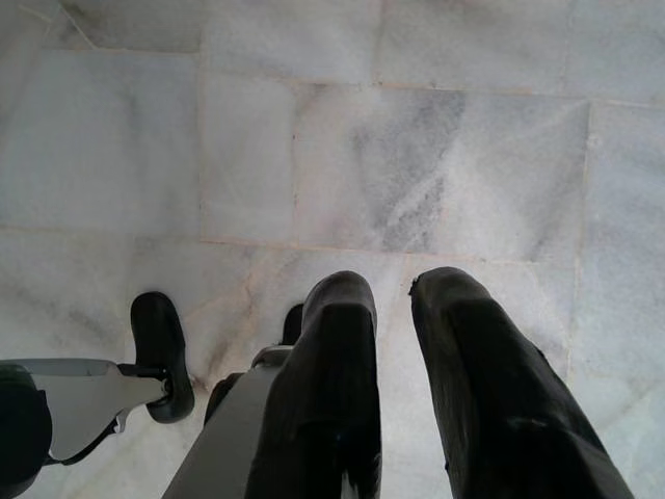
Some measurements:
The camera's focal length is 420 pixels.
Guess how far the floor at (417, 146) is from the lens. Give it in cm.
It's about 64.4 centimeters away.
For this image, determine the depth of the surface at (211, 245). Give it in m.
0.655 meters, roughly.
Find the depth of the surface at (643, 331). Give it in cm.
63.9 centimeters from the camera.
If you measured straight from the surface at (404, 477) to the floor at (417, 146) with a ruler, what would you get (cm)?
I get 51.4 centimeters.
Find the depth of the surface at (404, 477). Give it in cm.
65.3 centimeters.
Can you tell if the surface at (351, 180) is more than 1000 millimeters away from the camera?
No
